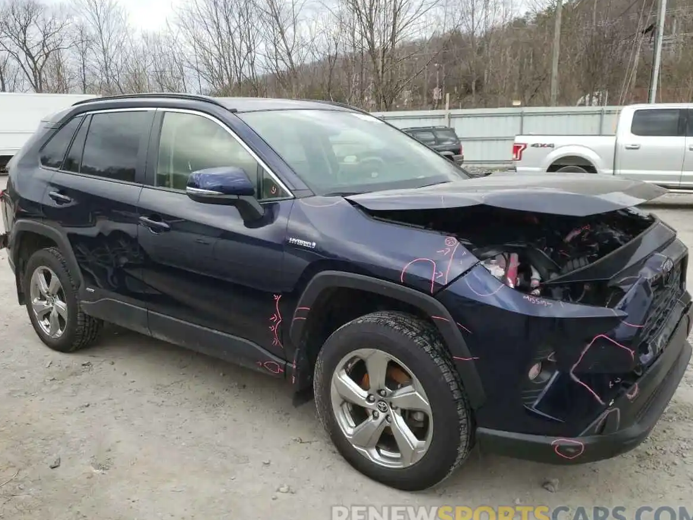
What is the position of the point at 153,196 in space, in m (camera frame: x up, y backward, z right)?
(0.38, -3.55, -1.16)

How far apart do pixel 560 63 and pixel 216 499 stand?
32295 mm

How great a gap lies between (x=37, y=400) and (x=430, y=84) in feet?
110

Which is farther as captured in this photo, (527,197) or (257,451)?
(257,451)

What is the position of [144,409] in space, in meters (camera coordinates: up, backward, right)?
(-0.93, -3.63, -1.25)

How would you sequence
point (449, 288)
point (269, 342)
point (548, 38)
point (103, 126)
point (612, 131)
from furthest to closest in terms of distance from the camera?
1. point (548, 38)
2. point (612, 131)
3. point (103, 126)
4. point (269, 342)
5. point (449, 288)

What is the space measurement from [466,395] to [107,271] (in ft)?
8.39

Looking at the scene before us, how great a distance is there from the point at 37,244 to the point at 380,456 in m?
3.30

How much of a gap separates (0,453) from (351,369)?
6.53 ft

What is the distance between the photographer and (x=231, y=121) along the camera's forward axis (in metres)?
3.31

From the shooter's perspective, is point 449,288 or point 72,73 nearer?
point 449,288

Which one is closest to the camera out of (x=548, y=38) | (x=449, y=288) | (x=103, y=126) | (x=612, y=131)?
(x=449, y=288)

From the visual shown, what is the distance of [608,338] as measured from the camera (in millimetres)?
2245

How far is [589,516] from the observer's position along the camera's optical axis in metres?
2.59

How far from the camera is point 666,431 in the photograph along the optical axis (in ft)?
10.5

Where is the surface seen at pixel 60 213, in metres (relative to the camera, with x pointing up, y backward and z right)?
(0.32, -4.11, -2.00)

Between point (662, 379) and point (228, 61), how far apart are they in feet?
85.9

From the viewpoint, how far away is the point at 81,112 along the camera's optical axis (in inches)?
171

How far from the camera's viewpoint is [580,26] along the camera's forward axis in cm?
2966

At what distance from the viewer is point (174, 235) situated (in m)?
3.39

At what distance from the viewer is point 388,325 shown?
102 inches

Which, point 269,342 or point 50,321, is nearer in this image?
point 269,342

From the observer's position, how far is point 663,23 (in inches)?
837
